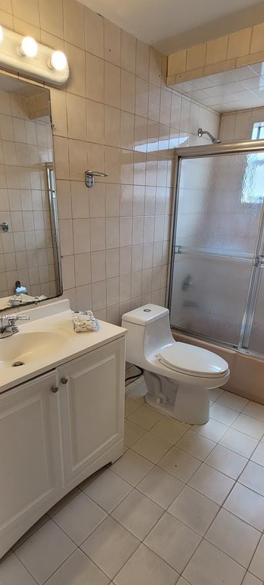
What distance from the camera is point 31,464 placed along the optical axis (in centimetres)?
116

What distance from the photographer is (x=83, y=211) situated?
1.69 meters

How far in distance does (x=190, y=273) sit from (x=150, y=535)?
1.77m

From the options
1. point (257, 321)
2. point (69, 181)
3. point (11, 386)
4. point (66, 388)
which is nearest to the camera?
point (11, 386)

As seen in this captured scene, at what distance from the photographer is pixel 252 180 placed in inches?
83.1

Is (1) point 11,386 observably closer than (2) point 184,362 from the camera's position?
Yes

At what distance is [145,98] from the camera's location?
196 cm

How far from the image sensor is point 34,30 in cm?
136

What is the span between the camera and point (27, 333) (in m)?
1.41

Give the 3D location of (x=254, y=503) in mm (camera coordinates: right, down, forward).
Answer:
(594, 1031, 1426)

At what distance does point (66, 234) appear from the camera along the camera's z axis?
1.63 metres

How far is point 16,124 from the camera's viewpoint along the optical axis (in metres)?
1.37

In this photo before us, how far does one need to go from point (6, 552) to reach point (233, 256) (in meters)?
2.11

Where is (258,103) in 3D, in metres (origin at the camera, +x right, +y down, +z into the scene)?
(0.95, -1.40, 2.46)

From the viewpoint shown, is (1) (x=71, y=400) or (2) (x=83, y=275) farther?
(2) (x=83, y=275)

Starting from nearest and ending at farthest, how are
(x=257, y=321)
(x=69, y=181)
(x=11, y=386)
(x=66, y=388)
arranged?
1. (x=11, y=386)
2. (x=66, y=388)
3. (x=69, y=181)
4. (x=257, y=321)

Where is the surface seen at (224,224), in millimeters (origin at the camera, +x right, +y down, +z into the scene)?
(667, -481, 2296)

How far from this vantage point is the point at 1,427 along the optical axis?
1017mm

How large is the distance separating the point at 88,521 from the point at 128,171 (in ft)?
6.19

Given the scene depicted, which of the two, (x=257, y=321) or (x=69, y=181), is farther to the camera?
(x=257, y=321)

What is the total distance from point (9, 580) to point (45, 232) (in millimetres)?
1466

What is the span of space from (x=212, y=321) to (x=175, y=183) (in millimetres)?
1093

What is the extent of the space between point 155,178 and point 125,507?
1972 mm
